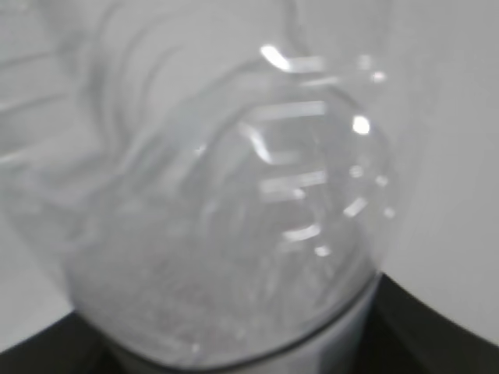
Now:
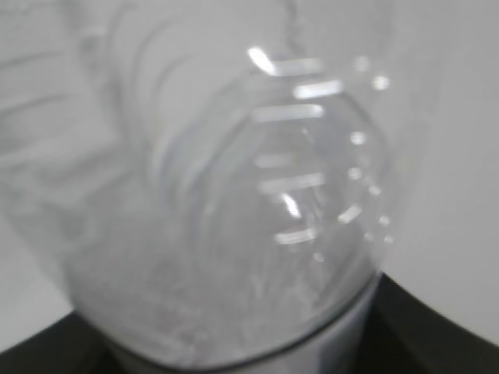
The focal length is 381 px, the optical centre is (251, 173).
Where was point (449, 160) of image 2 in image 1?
[460, 155]
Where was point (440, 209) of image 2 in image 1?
[454, 205]
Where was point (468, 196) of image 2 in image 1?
[481, 190]
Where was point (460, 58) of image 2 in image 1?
[465, 52]
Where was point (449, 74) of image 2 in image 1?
[455, 68]
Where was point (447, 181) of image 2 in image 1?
[459, 177]
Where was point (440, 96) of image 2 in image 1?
[447, 91]
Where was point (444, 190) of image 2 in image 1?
[457, 185]
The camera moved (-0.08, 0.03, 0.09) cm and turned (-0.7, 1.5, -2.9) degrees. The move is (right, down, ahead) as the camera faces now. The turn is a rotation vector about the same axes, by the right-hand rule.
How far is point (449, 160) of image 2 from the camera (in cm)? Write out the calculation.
In image 1: (460, 155)
Lens distortion: small
With the camera's turn undone = (460, 155) rotated by (0.7, -1.5, 2.9) degrees = (448, 161)
Disparity in x = 448 - 449 = -1 px, too small to triangulate
Estimated depth ≈ 30.8 cm
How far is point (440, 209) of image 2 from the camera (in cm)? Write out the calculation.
In image 1: (454, 205)
Lens distortion: small
With the camera's turn undone = (454, 205) rotated by (0.7, -1.5, 2.9) degrees = (439, 210)
Disparity in x = 439 - 440 = -1 px, too small to triangulate
Estimated depth ≈ 29.7 cm
